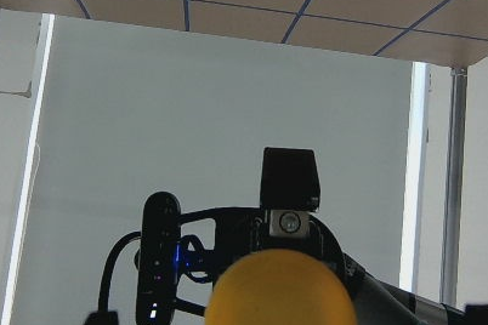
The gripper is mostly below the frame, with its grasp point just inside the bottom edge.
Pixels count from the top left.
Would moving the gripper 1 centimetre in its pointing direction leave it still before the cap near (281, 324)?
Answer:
Yes
